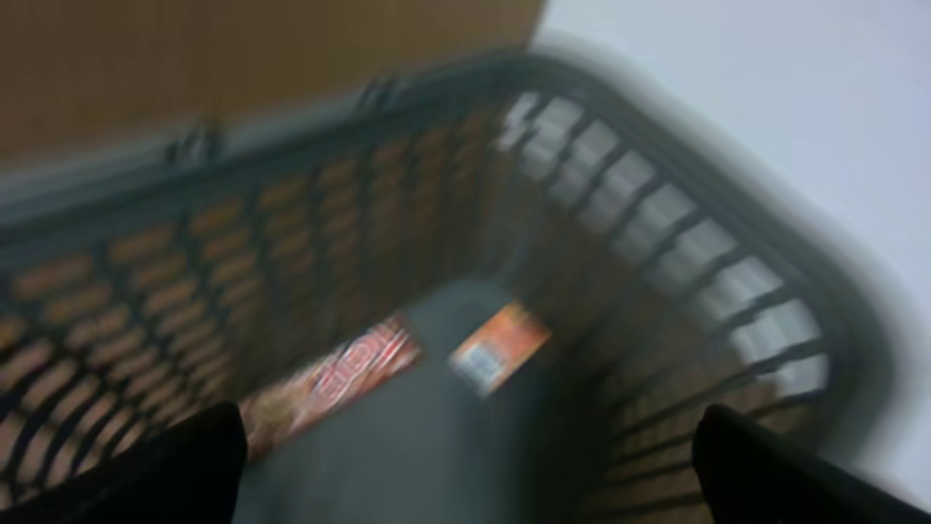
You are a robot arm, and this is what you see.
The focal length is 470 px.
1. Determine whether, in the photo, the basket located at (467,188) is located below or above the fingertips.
Above.
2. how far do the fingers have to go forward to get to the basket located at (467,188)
31.3 cm.
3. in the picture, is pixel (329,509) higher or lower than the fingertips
Lower.
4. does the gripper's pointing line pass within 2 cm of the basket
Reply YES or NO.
NO.
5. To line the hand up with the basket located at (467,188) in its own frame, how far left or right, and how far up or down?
Left: 0.2 cm; down: 4.6 cm.
